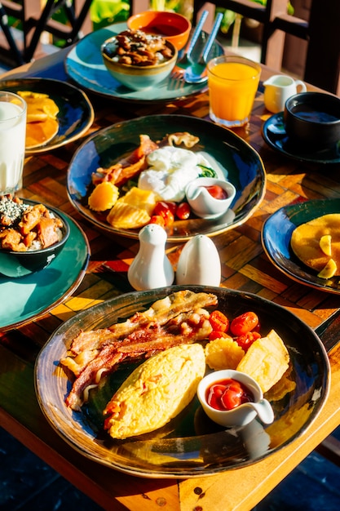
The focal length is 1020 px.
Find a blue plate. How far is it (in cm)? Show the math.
Location: (192, 425)
Edges: (40, 403), (328, 386)
Size in pixels = sqrt((328 - 40)^2 + (403 - 386)^2) = 289 px
True size ≈ 27.6 cm
Distance from the camera = focal length * true size / size in pixels = 1020 * 27.6 / 289 = 97.4 cm
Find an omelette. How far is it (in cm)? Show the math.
Location: (156, 392)
Edges: (108, 433), (203, 349)
Size in pixels = sqrt((203 - 108)^2 + (433 - 349)^2) = 127 px
True size ≈ 12.1 cm
Distance from the camera = focal length * true size / size in pixels = 1020 * 12.1 / 127 = 97.2 cm
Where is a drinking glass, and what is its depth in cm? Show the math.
Location: (231, 89)
Edges: (228, 126), (235, 55)
Size in pixels = sqrt((235 - 228)^2 + (126 - 55)^2) = 71 px
True size ≈ 9.3 cm
Distance from the camera = focal length * true size / size in pixels = 1020 * 9.3 / 71 = 133.6 cm
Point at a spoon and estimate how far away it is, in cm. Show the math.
Location: (200, 65)
Edges: (192, 82), (222, 13)
Size in pixels = sqrt((222 - 192)^2 + (82 - 13)^2) = 75 px
True size ≈ 10.6 cm
Distance from the camera = focal length * true size / size in pixels = 1020 * 10.6 / 75 = 144.2 cm
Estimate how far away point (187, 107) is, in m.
1.406
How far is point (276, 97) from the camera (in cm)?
137.0
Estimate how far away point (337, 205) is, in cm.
119.6
